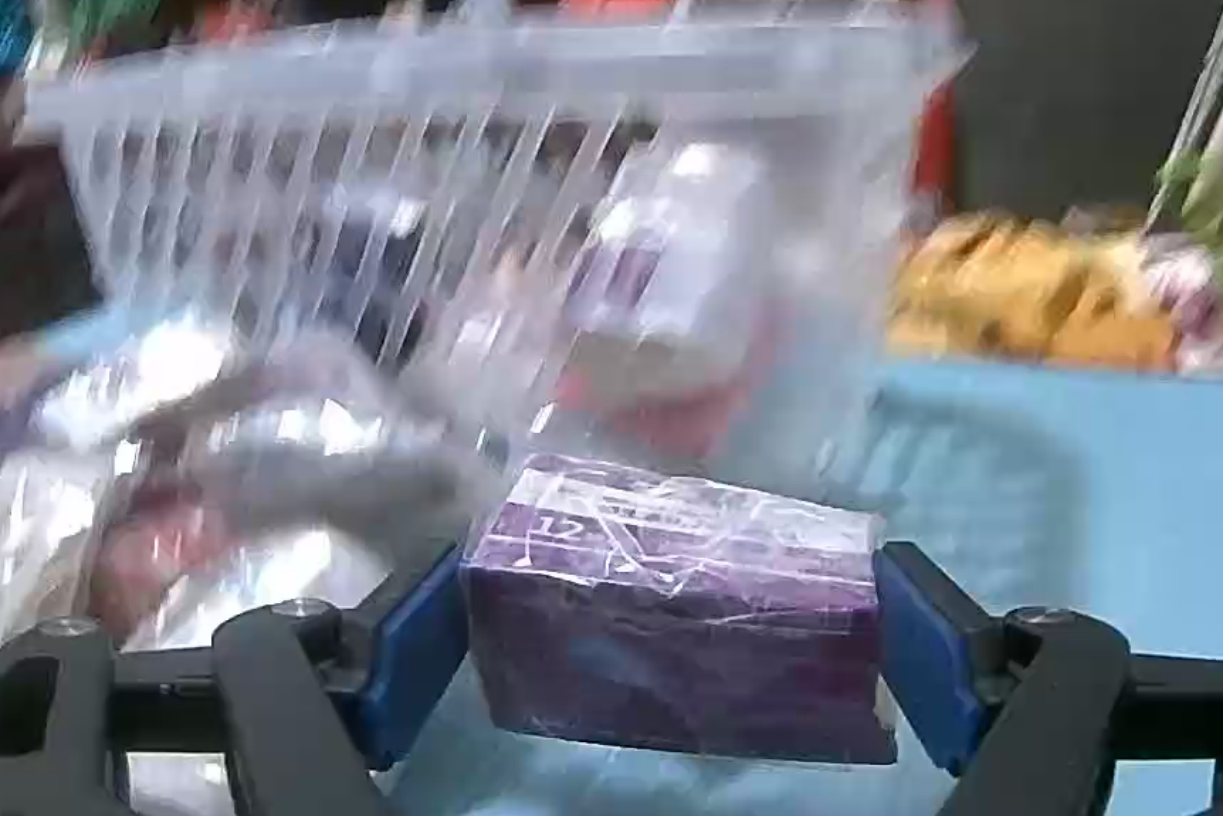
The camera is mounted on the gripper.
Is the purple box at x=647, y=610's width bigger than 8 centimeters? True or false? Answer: false
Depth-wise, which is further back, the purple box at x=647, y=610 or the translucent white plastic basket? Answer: The translucent white plastic basket sits farther back.
